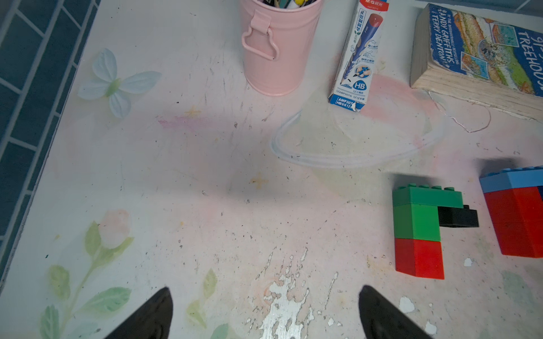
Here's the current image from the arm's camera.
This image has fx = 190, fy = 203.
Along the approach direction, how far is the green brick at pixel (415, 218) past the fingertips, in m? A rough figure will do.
0.12 metres
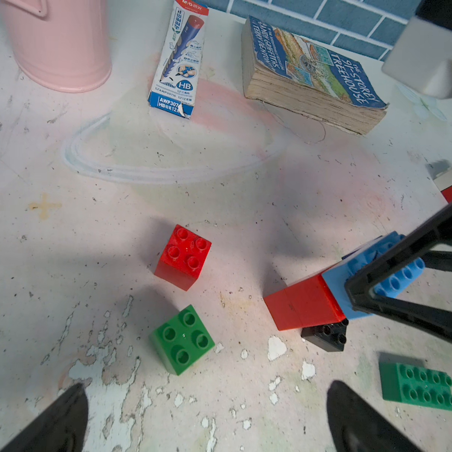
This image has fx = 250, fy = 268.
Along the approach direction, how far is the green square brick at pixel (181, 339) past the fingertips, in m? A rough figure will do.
0.06 metres
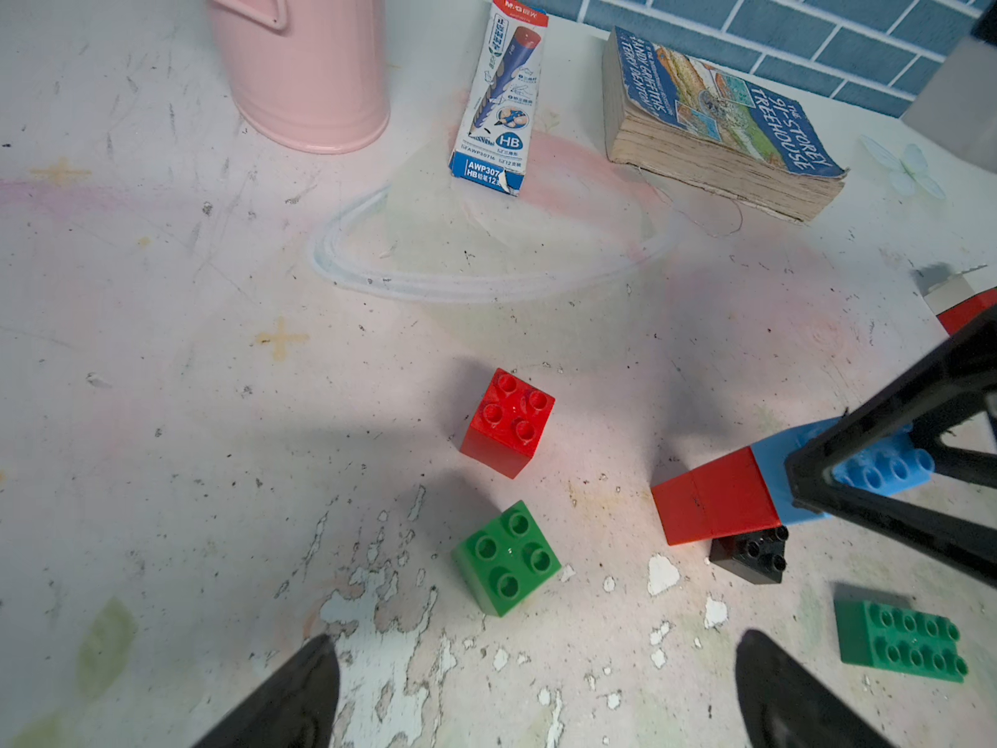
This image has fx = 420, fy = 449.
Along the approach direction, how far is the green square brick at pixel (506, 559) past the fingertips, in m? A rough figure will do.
0.06 metres
